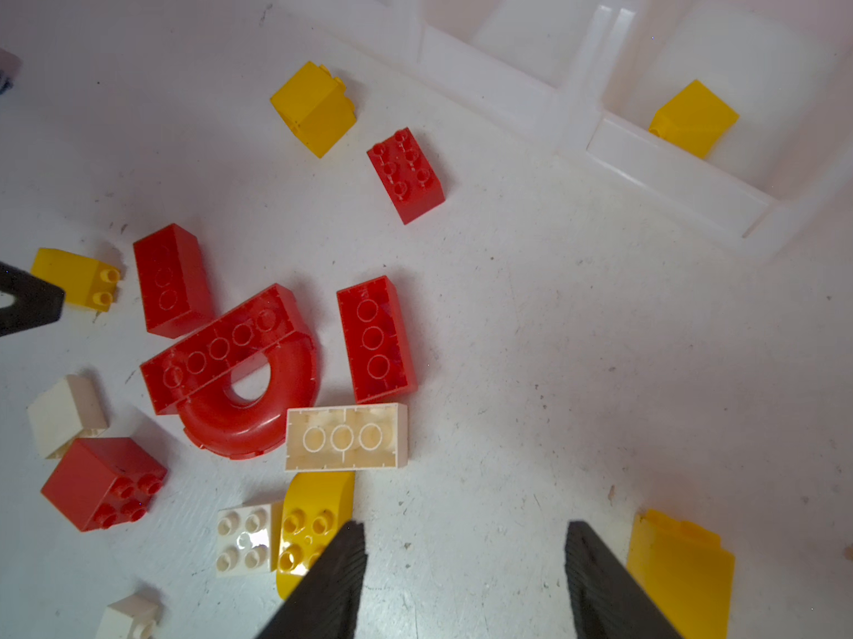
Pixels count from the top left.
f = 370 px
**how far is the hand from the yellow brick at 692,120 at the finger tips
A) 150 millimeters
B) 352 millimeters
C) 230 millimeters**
C)

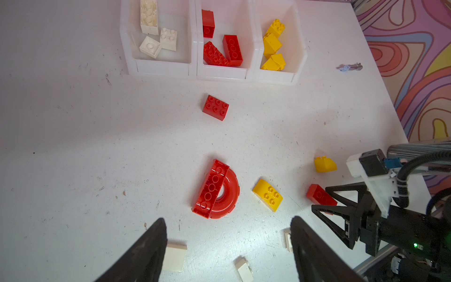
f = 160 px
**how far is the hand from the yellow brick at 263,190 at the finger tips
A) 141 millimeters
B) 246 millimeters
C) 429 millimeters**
B)

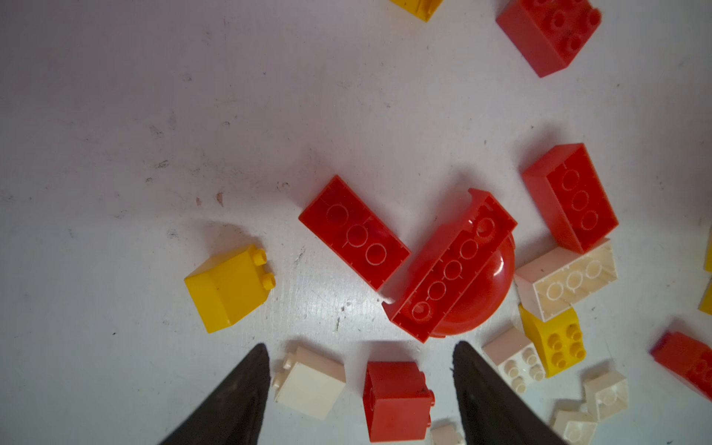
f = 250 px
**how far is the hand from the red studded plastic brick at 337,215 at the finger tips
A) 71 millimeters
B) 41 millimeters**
A)

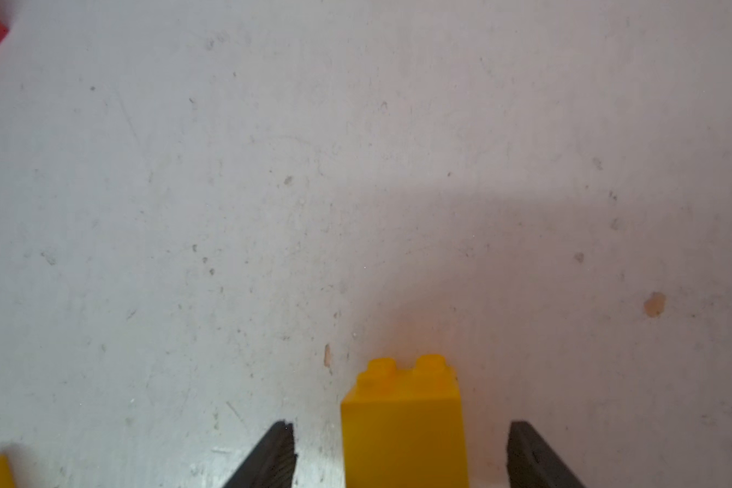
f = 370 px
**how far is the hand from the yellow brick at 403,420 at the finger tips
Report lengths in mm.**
7 millimeters

